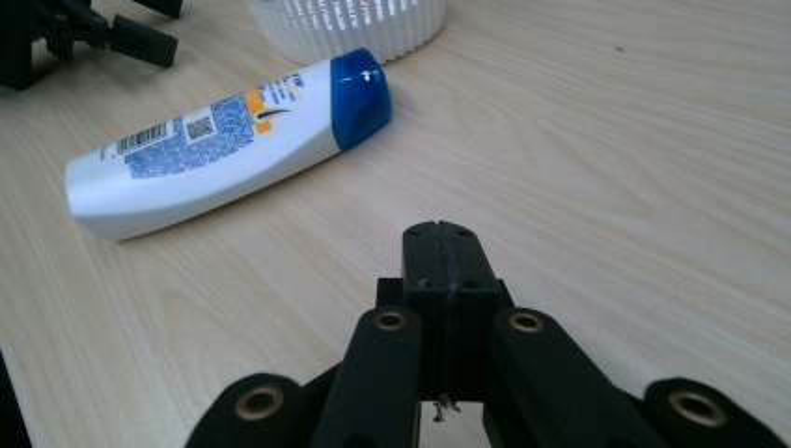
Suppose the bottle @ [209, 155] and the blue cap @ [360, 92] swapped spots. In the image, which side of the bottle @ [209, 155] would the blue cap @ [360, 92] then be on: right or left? left
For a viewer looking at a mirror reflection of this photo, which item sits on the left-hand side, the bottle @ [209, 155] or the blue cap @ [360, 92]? the blue cap
